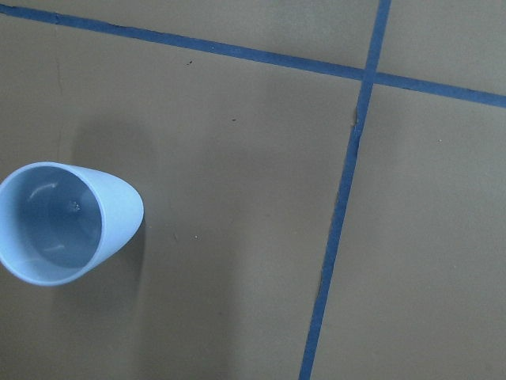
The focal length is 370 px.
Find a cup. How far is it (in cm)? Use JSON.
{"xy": [67, 215], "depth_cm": 31.2}
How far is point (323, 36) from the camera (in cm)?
32.2
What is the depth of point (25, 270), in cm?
24.2
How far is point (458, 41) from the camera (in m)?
0.316
